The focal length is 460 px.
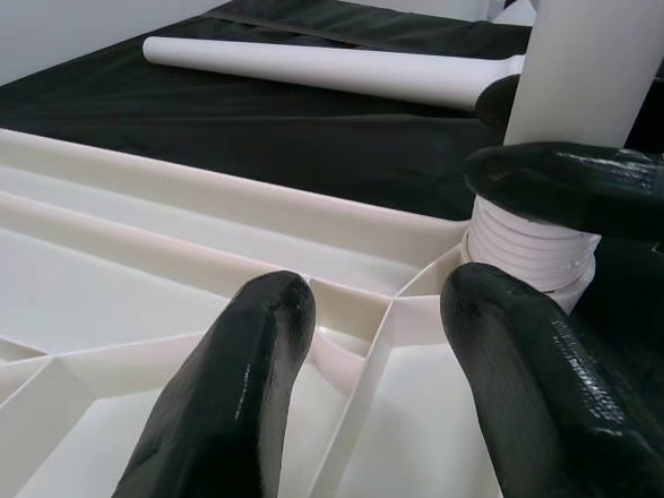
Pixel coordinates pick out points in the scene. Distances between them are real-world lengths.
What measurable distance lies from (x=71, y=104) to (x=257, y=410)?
1.562 feet

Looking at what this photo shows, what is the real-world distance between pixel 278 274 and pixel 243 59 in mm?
400

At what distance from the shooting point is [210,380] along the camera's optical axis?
0.205 ft

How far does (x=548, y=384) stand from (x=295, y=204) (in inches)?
7.62

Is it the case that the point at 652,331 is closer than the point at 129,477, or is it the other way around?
the point at 129,477

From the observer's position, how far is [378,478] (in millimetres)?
150

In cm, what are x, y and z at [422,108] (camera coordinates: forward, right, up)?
(38.1, 7.6, 11.8)

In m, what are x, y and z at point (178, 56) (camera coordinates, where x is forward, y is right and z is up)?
(0.482, -0.163, 0.205)

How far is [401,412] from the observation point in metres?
0.164

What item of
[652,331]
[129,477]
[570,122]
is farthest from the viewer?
[652,331]

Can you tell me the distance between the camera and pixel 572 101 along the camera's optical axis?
0.137 meters

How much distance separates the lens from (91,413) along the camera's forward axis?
0.570 feet

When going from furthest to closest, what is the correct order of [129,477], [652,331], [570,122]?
[652,331] > [570,122] > [129,477]

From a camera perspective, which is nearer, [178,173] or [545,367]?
[545,367]

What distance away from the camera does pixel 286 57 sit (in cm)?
41.7

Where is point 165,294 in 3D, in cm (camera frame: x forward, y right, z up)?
(23.0, -8.4, -2.3)

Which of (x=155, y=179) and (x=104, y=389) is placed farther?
(x=155, y=179)

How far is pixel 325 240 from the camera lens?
0.812ft

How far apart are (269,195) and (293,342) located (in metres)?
0.169

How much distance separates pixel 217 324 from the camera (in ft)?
0.244

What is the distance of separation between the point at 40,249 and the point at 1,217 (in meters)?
0.047

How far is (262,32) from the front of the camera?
1.840ft

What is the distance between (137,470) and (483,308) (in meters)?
0.059
